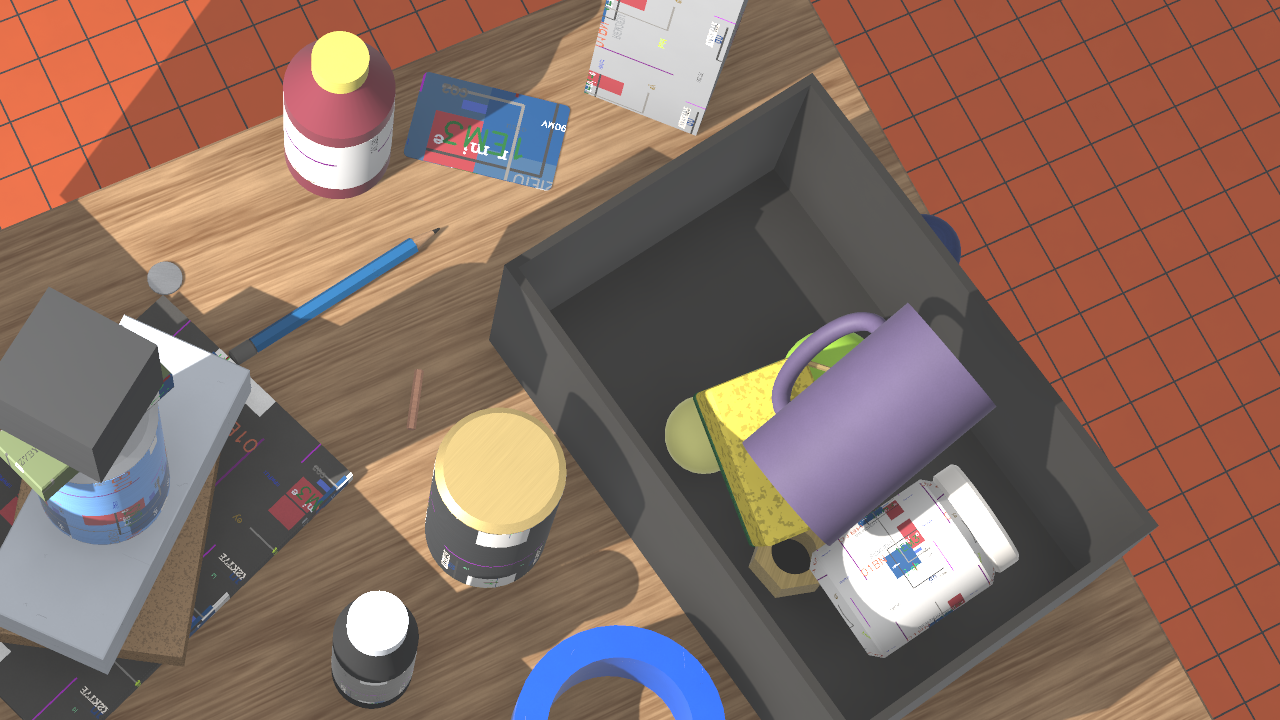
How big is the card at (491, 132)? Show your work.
Real size ≈ 8.6 cm
Edges: (414, 113), (560, 149)
Size in pixels = √((560 - 414)² + (149 - 113)²) = 150 px
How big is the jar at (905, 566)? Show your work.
Real size ≈ 9.4 cm
Edges: (839, 612), (989, 509)
Size in pixels = √((989 - 839)² + (612 - 509)²) = 182 px
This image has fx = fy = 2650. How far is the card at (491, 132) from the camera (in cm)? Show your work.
Distance = focal length × real size / size in pixels = 2650 × 8.6 / 150 = 151.9 cm
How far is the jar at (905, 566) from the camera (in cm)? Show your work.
Distance = focal length × real size / size in pixels = 2650 × 9.4 / 182 = 136.9 cm
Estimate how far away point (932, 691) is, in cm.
136.7
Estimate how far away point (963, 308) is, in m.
1.404
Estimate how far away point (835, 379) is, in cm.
132.7
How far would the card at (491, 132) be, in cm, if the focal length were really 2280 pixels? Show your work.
Distance = focal length × real size / size in pixels = 2280 × 8.6 / 150 = 130.7 cm
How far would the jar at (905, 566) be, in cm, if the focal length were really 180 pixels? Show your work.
Distance = focal length × real size / size in pixels = 180 × 9.4 / 182 = 9.3 cm
